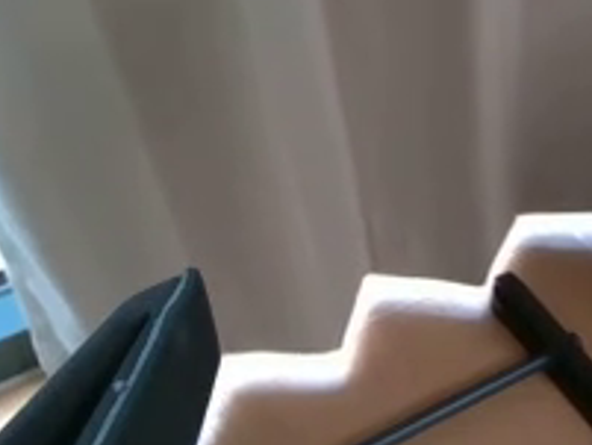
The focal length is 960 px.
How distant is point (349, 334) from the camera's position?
1.082 m

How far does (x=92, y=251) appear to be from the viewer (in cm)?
79.0

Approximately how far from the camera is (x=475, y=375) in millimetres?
1001

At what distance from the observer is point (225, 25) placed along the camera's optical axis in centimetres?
72.3

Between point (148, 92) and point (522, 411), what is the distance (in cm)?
48.3

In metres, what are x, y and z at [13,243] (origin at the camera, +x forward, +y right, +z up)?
(0.760, -0.199, -0.018)

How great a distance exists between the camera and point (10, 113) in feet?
2.280

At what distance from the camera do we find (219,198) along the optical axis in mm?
823

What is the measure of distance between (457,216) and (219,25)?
354 millimetres

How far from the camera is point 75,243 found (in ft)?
2.545

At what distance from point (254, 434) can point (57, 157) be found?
0.391 meters

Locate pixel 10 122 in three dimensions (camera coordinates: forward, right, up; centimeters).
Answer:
(69.7, -18.1, 6.3)

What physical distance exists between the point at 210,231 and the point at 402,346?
12.05 inches

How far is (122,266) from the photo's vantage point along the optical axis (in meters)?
0.814

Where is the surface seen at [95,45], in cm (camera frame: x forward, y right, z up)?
(70.9, -12.9, 11.6)

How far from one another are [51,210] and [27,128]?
0.226 ft

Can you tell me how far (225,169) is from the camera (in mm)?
807
